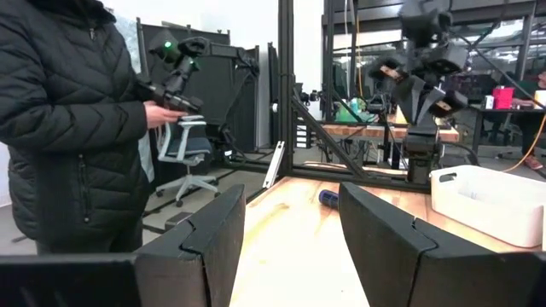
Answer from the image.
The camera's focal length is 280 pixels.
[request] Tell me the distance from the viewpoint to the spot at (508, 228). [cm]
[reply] About 45.0 centimetres
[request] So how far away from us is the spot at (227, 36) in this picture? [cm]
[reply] About 378.0 centimetres
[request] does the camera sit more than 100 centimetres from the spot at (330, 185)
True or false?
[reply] False
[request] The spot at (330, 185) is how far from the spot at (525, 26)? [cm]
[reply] About 467.2 centimetres
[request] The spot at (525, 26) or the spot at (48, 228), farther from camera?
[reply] The spot at (525, 26)
